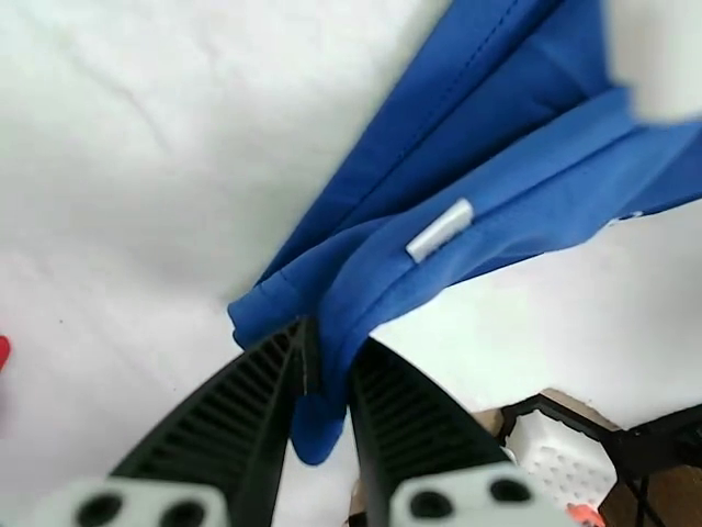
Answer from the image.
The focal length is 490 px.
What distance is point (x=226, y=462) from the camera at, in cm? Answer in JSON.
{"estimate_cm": 8.4}

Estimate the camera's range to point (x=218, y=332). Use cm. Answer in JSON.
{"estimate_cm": 18.3}

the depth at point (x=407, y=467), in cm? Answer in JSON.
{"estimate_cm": 8.5}

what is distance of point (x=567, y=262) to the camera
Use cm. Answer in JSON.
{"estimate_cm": 17.9}

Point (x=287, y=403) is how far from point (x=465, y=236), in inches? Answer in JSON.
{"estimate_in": 2.3}

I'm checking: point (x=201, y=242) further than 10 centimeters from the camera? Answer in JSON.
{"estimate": true}

